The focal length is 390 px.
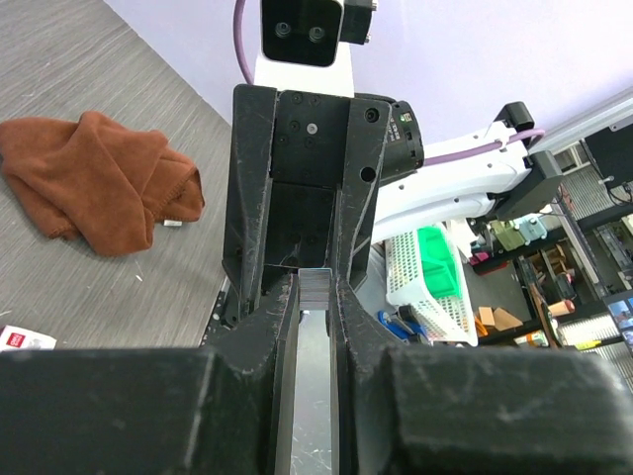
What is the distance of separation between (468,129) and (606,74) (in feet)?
0.711

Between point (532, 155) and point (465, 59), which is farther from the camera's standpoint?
point (465, 59)

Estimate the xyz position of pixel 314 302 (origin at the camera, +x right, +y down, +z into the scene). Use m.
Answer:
(-0.001, 0.024, 0.146)

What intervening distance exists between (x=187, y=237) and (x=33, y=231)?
0.562 feet

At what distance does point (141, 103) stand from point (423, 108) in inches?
17.64

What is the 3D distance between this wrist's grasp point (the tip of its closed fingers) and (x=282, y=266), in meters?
0.080

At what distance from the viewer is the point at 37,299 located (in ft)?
1.097

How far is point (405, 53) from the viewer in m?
0.601

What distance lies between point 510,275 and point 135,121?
5086 mm

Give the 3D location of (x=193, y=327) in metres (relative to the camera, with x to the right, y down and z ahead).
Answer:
(-0.142, 0.102, 0.447)

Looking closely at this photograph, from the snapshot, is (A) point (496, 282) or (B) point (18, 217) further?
(A) point (496, 282)

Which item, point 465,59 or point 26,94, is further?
point 465,59

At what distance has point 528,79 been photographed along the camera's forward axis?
621mm

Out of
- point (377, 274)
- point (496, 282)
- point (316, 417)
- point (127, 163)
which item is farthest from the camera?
point (496, 282)

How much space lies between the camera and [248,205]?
18.2 cm

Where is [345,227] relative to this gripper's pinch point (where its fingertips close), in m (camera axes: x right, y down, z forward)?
(0.016, -0.022, 0.032)

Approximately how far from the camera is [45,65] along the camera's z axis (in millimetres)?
437

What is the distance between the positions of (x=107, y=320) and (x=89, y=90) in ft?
0.944

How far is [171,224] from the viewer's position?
48.1 centimetres

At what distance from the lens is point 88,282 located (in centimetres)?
37.5

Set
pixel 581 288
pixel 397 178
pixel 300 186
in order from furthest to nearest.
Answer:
pixel 581 288, pixel 397 178, pixel 300 186

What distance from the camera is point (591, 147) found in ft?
2.619

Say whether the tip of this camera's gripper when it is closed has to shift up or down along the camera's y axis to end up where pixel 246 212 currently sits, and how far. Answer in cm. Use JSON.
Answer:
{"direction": "up", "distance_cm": 2.9}

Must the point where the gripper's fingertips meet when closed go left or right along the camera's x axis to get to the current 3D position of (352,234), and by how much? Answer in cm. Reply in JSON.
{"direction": "right", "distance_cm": 1.9}

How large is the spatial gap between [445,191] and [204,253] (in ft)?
1.009

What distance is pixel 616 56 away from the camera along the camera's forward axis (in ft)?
1.936

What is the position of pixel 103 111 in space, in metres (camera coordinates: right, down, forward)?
(-0.263, -0.157, 0.475)
